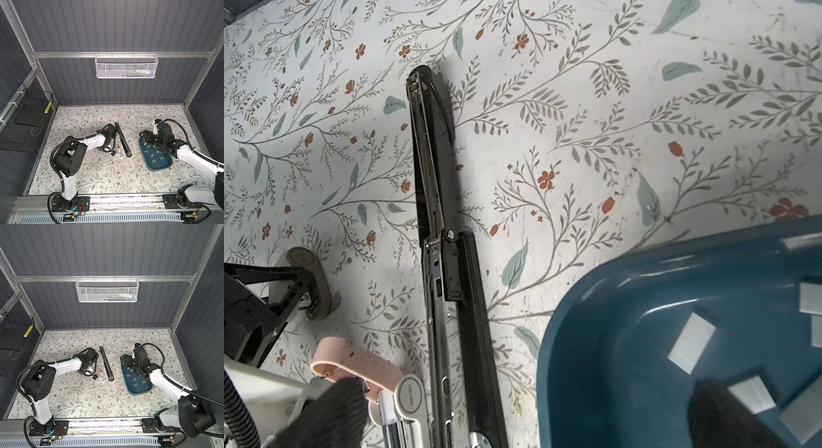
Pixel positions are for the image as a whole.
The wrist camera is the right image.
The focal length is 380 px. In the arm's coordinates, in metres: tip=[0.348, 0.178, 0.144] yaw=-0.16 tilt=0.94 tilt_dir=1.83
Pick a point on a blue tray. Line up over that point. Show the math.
Blue tray: pixel (591, 309)
Going straight down, the gripper lands at: (643, 364)
Gap right in the picture ≈ -0.011 m
Gap up in the picture ≈ 0.024 m
Picture right, in the arm's axes = (cos(yaw), sin(yaw)) = (cos(-0.16), sin(-0.16)) = (0.987, -0.159)
Picture up, in the arm's axes = (-sin(yaw), cos(yaw)) = (0.159, 0.987)
Move = gap right × picture right + gap up × picture up = -0.011 × (0.987, -0.159) + 0.024 × (0.159, 0.987) = (-0.007, 0.025) m
New position = tip + move = (0.348, 0.178) + (-0.007, 0.025) = (0.341, 0.203) m
Distance to move = √((-0.007)² + 0.025²) = 0.026 m
Lined up before the move (within 0.02 m)? 0.026 ≥ 0.02, so no
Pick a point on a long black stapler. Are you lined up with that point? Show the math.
Long black stapler: pixel (469, 321)
Going straight down, the gripper lands at: (643, 364)
Gap right in the picture ≈ -0.109 m
Gap up in the picture ≈ 0.022 m
Picture right, in the arm's axes = (cos(yaw), sin(yaw)) = (cos(-0.16), sin(-0.16)) = (0.987, -0.159)
Picture up, in the arm's axes = (-sin(yaw), cos(yaw)) = (0.159, 0.987)
Move = gap right × picture right + gap up × picture up = -0.109 × (0.987, -0.159) + 0.022 × (0.159, 0.987) = (-0.104, 0.039) m
New position = tip + move = (0.348, 0.178) + (-0.104, 0.039) = (0.244, 0.217) m
Distance to move = √((-0.104)² + 0.039²) = 0.111 m
Lined up (within 0.02 m)? 0.111 ≥ 0.02, so no
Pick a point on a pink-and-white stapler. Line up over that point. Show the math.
Pink-and-white stapler: pixel (357, 364)
Going straight down, the gripper lands at: (643, 364)
Gap right in the picture ≈ -0.165 m
Gap up in the picture ≈ -0.001 m
Picture right, in the arm's axes = (cos(yaw), sin(yaw)) = (cos(-0.16), sin(-0.16)) = (0.987, -0.159)
Picture up, in the arm's axes = (-sin(yaw), cos(yaw)) = (0.159, 0.987)
Move = gap right × picture right + gap up × picture up = -0.165 × (0.987, -0.159) + (-0.001) × (0.159, 0.987) = (-0.163, 0.025) m
New position = tip + move = (0.348, 0.178) + (-0.163, 0.025) = (0.185, 0.203) m
Distance to move = √((-0.163)² + 0.025²) = 0.165 m
Lined up before the move (within 0.02 m)? 0.165 ≥ 0.02, so no
